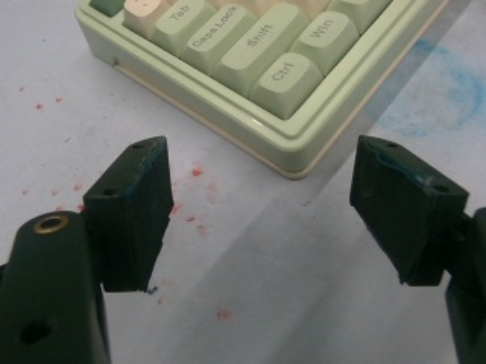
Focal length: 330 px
From this photo, how wide is the Ctrl key at column 286, row 85?
(a) 4.4cm (b) 2.2cm (c) 1.2cm (d) 8.5cm
Answer: (b) 2.2cm
What is the depth value of the Ctrl key at column 286, row 85?
(a) 47.9cm (b) 11.3cm (c) 5.5cm (d) 23.3cm
Answer: (b) 11.3cm
How far does the keyboard lie from the point of view of this shot?
(a) 5.5cm (b) 8.1cm (c) 11.9cm (d) 3.7cm
Answer: (c) 11.9cm
